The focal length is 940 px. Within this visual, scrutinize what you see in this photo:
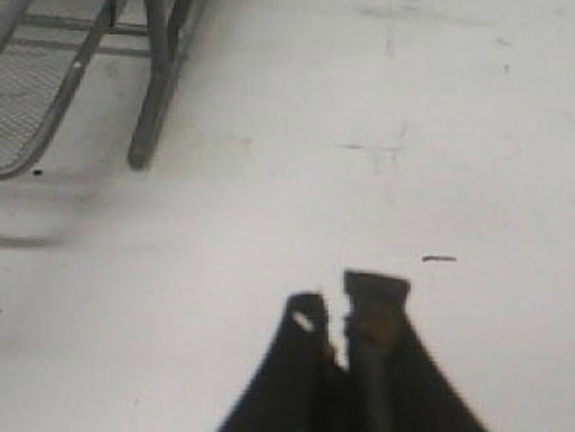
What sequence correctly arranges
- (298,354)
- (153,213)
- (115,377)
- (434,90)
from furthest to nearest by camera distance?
(434,90) → (153,213) → (115,377) → (298,354)

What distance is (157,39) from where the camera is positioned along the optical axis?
1.575 feet

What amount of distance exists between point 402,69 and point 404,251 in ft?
0.431

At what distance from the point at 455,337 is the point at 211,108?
18.5 cm

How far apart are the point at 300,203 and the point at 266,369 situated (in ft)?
1.167

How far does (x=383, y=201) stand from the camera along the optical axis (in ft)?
1.472

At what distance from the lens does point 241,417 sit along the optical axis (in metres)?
0.086

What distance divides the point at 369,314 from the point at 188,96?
41.1 cm

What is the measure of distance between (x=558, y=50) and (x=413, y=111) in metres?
0.101

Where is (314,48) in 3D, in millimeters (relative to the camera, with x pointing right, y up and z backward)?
(15, 95, -531)

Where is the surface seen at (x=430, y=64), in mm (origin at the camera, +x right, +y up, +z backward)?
(80, 85, -519)

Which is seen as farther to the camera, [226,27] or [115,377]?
[226,27]

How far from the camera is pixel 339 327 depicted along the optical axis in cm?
10.2

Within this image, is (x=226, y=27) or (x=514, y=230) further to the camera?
(x=226, y=27)

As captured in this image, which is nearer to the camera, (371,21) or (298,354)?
(298,354)

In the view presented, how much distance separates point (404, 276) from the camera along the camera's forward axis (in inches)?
16.47

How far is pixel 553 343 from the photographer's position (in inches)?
15.43

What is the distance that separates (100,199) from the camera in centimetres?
45.4

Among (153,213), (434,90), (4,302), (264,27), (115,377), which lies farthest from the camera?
(264,27)

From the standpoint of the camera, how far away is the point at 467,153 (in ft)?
1.539

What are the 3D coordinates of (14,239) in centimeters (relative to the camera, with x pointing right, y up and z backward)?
(-12.4, -1.0, -43.9)

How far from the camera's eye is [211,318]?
407 millimetres

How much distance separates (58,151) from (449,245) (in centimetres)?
20.0
